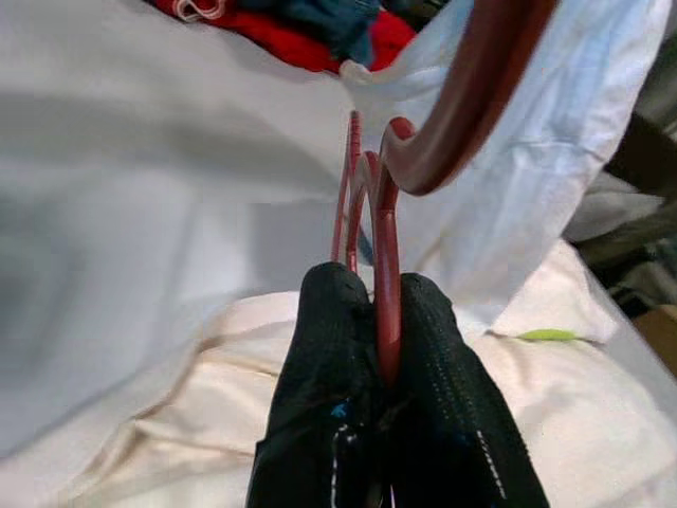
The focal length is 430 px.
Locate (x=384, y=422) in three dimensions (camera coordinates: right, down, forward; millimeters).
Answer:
(6, 24, 61)

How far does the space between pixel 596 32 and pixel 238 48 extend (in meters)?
0.440

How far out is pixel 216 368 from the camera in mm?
227

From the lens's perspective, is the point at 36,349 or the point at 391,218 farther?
the point at 36,349

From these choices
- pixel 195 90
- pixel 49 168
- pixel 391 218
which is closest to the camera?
pixel 391 218

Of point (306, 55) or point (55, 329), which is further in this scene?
point (306, 55)

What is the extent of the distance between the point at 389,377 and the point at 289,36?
58.0 centimetres

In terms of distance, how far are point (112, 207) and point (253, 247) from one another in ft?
0.324

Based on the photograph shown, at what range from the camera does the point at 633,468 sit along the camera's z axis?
1.052 feet

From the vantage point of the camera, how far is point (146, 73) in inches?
15.88

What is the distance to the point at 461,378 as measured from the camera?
0.061 m

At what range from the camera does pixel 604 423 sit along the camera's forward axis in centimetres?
33.1

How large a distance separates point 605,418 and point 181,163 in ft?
1.292

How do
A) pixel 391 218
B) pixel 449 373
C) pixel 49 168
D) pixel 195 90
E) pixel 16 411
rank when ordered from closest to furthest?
pixel 449 373
pixel 391 218
pixel 16 411
pixel 49 168
pixel 195 90

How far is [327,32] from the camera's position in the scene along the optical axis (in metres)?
0.565

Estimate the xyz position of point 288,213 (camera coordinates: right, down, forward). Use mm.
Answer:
(-44, -33, 365)

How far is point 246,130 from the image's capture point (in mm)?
417

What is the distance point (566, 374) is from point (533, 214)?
22.1cm

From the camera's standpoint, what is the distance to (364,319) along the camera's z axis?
0.073 m

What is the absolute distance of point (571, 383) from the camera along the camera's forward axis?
0.352m

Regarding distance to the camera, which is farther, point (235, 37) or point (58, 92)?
point (235, 37)

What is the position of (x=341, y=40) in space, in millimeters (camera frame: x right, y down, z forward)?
(1, -289, 582)

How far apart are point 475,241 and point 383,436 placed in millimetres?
182
